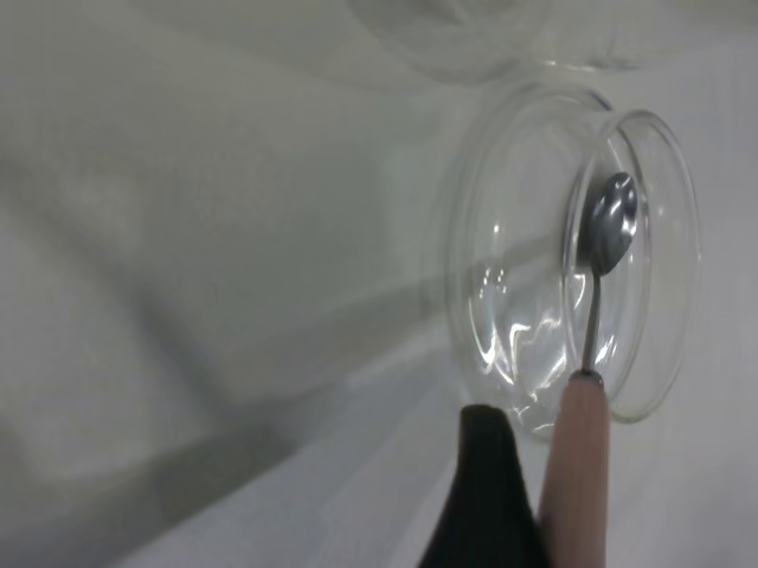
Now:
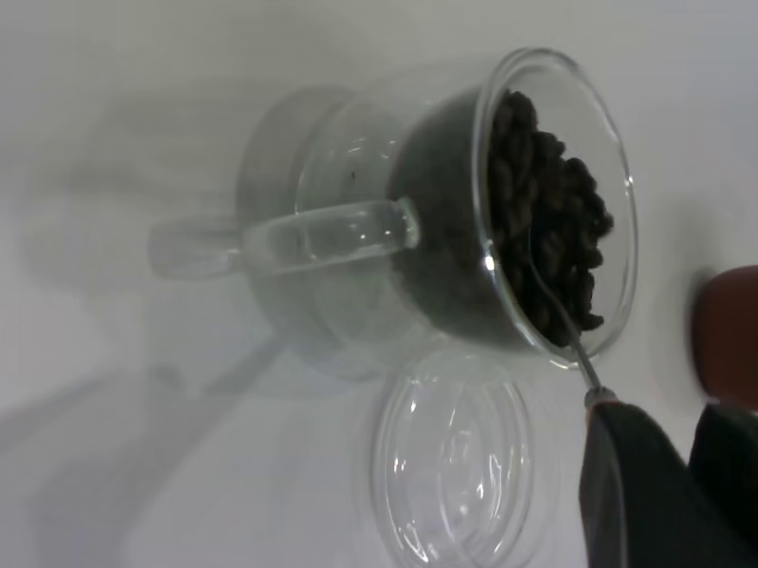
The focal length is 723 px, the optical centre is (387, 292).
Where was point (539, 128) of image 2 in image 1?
out of view
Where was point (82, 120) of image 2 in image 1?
out of view
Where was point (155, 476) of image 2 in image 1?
[117, 178]
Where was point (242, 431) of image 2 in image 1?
[263, 127]
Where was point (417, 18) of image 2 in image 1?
out of view
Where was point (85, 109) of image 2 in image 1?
out of view
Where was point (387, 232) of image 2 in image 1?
out of view
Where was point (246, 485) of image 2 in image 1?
[275, 219]
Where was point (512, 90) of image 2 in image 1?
out of view
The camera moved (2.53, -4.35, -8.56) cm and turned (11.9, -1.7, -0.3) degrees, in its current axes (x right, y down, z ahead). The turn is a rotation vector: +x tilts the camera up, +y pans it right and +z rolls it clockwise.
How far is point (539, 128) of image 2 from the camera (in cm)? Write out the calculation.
Match in image 1: out of view, so can't triangulate
Depth ≈ 22.8 cm
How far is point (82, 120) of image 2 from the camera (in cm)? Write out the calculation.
Match in image 1: out of view, so can't triangulate
Depth ≈ 19.0 cm
